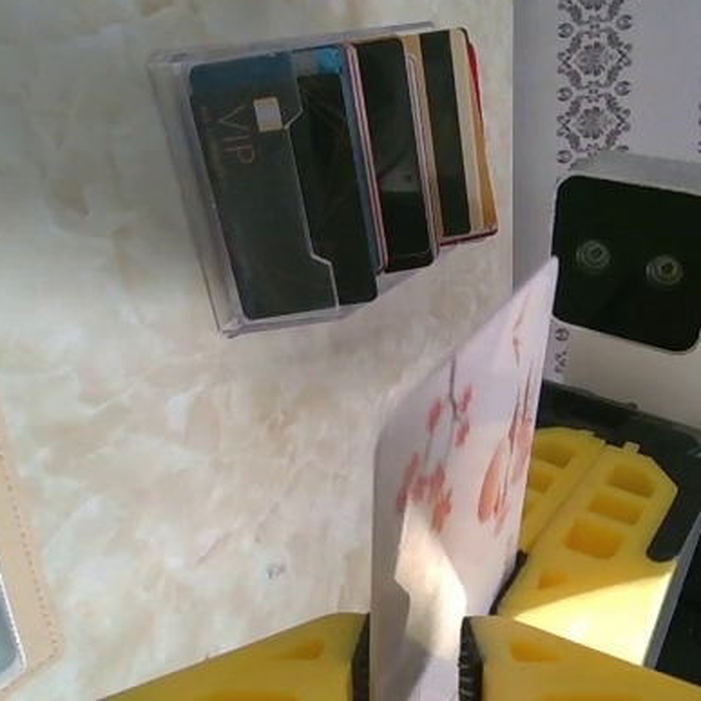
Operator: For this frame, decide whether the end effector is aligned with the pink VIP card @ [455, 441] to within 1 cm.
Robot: no
